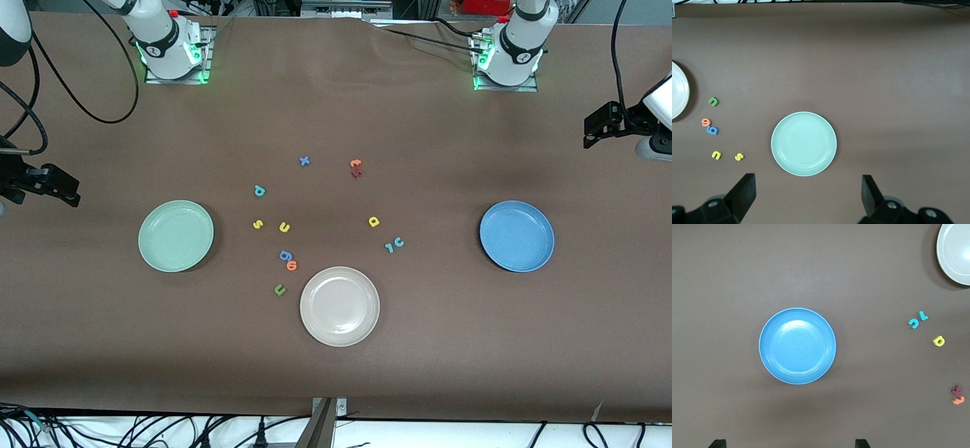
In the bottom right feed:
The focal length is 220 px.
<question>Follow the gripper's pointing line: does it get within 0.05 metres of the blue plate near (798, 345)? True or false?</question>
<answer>false</answer>
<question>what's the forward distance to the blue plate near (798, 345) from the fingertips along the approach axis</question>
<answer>Estimated 41.7 centimetres.</answer>
